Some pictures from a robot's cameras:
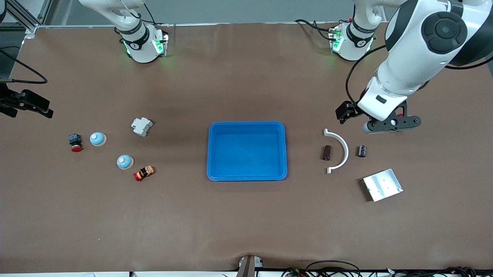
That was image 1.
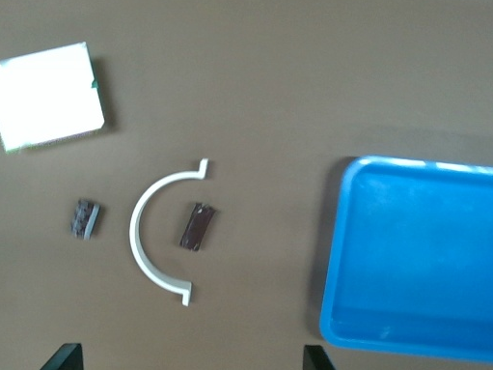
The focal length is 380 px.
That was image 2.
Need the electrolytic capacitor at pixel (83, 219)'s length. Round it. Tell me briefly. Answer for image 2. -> About 2 inches.
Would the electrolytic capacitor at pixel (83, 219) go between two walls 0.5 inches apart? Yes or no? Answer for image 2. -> no
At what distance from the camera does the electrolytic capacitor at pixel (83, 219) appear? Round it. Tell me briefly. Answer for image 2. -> It's 19 inches away.
